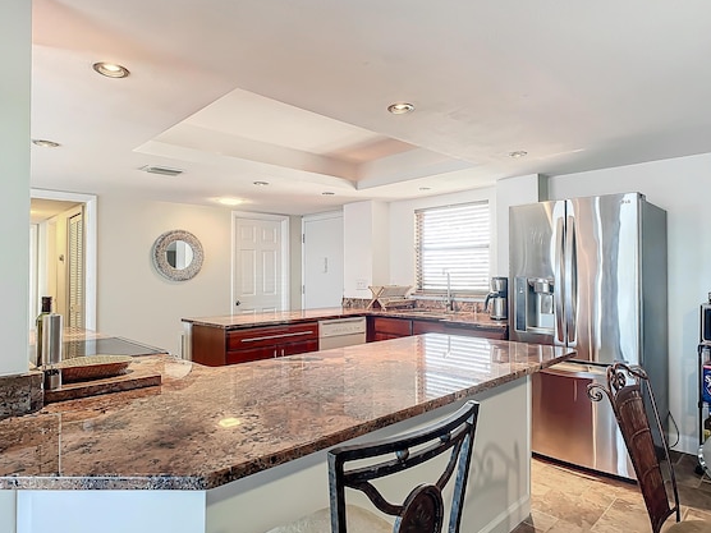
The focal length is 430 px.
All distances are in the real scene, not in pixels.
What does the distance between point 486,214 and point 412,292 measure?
4.08 ft

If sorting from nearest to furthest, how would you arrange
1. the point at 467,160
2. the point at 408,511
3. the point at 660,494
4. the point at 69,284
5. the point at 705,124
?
the point at 408,511 < the point at 660,494 < the point at 705,124 < the point at 467,160 < the point at 69,284

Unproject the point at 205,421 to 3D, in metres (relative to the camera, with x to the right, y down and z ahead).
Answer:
(-0.41, 0.42, 1.17)

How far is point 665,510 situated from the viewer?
4.81 feet

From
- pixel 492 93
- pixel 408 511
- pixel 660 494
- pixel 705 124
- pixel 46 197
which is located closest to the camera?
pixel 408 511

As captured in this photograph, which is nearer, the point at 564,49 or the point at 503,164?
the point at 564,49

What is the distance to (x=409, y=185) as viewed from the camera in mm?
4239

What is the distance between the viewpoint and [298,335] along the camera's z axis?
13.2 ft

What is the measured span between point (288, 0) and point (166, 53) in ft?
2.01

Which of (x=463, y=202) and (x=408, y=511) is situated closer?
(x=408, y=511)

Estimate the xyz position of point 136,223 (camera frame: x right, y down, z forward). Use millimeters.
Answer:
(-2474, -488, 4897)

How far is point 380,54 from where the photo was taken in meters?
1.70

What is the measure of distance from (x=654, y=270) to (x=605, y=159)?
2.90 feet

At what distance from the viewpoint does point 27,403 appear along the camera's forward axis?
49.2 inches

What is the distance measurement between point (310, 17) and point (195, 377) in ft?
4.50

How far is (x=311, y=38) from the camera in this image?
158 centimetres

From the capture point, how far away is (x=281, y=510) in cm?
121

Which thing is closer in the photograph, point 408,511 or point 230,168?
point 408,511

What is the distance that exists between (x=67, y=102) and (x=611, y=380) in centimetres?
269

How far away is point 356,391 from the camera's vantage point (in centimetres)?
148

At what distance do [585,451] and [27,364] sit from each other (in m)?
3.14

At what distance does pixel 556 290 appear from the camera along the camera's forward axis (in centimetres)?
314

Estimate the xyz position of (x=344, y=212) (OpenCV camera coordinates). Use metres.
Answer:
(-0.14, -0.67, 5.42)
